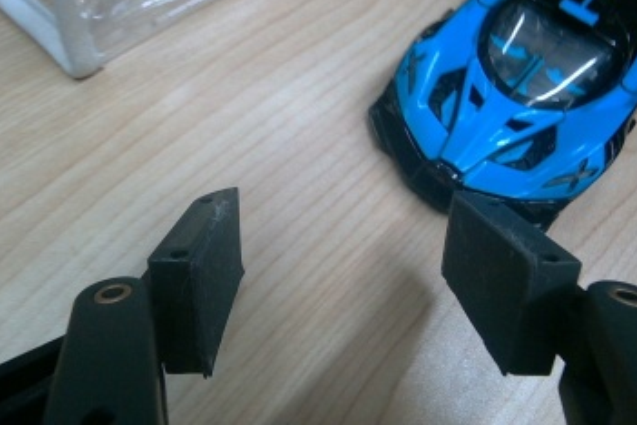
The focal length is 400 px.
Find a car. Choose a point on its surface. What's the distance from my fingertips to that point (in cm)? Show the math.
Where the fingertips would meet: at (342, 233), depth ~ 11.4 cm
Car: at (501, 111), depth ~ 11.6 cm
Ahead = object depth - fingertip depth = 11.6 - 11.4 = 0.2 cm
Right of the fingertips ~ 4.8 cm
Down from the fingertips ~ -3.6 cm
Distance = sqrt(ahead**2 + right**2 + down**2) = sqrt(0.2**2 + 4.8**2 + (-3.6)**2) = 6.0 cm
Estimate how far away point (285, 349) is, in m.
0.105
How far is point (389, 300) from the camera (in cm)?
11.2
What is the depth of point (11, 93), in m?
0.131
